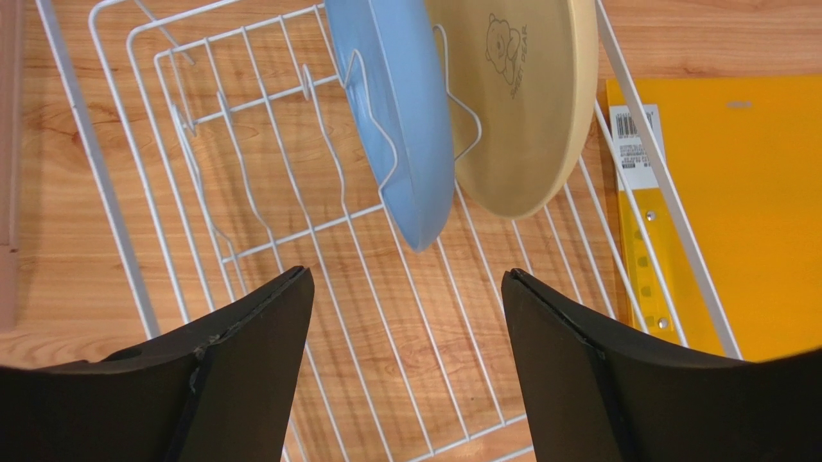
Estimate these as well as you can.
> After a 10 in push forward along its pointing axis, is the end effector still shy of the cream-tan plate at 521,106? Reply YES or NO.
NO
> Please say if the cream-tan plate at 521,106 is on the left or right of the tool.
Right
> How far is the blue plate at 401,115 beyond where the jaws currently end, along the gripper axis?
53 mm
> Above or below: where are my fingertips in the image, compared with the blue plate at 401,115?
Below
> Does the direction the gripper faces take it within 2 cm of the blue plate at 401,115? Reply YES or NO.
NO
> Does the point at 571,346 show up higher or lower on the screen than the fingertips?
Lower
